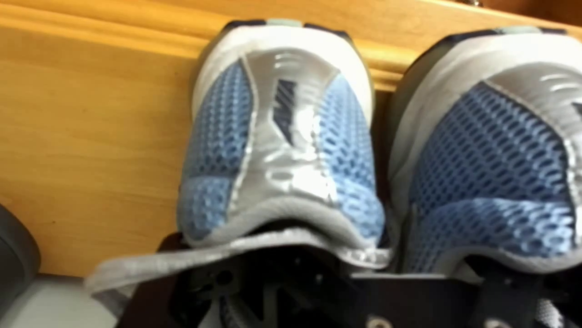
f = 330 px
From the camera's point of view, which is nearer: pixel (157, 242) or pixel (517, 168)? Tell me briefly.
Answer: Should be pixel (517, 168).
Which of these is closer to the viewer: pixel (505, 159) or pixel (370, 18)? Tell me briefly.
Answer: Pixel (505, 159) is the nearer one.
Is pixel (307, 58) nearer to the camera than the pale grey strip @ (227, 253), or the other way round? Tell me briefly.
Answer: The pale grey strip @ (227, 253) is closest.
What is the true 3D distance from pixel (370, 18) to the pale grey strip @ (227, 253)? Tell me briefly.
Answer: Estimated: 0.164 meters.
